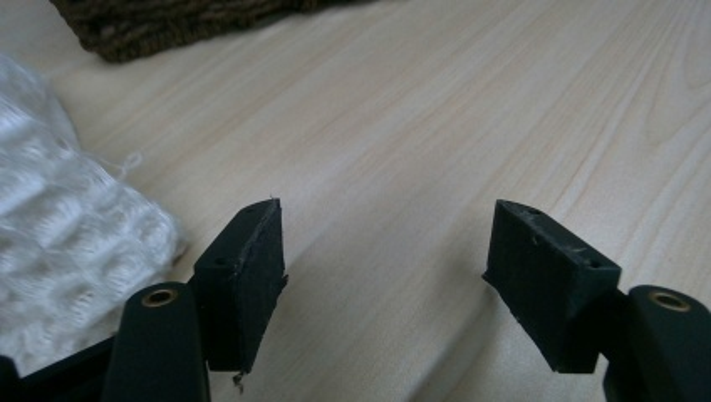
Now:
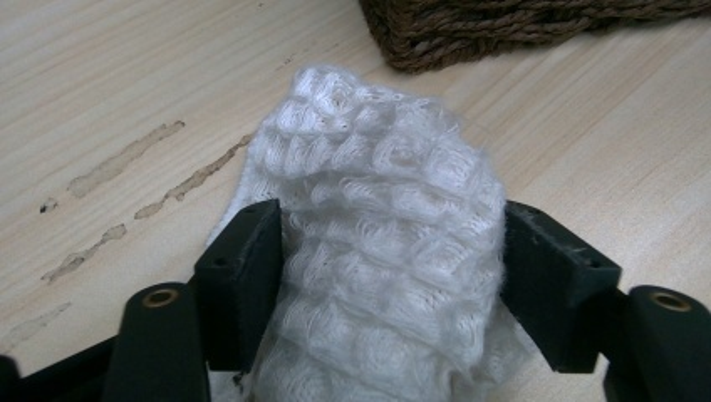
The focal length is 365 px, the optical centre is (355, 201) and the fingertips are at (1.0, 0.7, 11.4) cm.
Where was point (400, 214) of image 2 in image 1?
out of view
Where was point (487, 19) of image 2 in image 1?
out of view
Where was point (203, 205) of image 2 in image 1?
out of view
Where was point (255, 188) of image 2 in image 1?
out of view
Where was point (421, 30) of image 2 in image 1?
[90, 13]
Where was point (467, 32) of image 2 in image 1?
[145, 13]
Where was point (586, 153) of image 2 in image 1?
[278, 109]
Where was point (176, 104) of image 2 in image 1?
out of view
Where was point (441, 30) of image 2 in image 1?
[119, 13]
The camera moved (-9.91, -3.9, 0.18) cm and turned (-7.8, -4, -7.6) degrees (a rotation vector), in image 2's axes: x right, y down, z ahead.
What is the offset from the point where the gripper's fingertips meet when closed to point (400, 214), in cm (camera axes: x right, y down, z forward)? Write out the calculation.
In image 1: out of view, so can't triangulate
Estimated depth ≈ 7.5 cm
Right of the camera = (x - centre x) · depth / focal length = (400 - 355) · 7.5 / 365 = 0.9 cm
Down from the camera = (y - centre y) · depth / focal length = (214 - 201) · 7.5 / 365 = 0.3 cm
From the fingertips = (right, down, depth) - fingertips = (0.9, 0.3, 7.5) - (1.0, 0.7, 11.4) = (-0.1, -0.4, -3.9) cm
Between the fingers? maybe
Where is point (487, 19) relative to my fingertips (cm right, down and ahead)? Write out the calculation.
In image 1: out of view, so can't triangulate
Estimated depth ≈ 12.6 cm
Right of the camera = (x - centre x) · depth / focal length = (487 - 355) · 12.6 / 365 = 4.6 cm
Down from the camera = (y - centre y) · depth / focal length = (19 - 201) · 12.6 / 365 = -6.3 cm
From the fingertips = (right, down, depth) - fingertips = (4.6, -6.3, 12.6) - (1.0, 0.7, 11.4) = (3.6, -7.0, 1.2) cm
Between the fingers? no
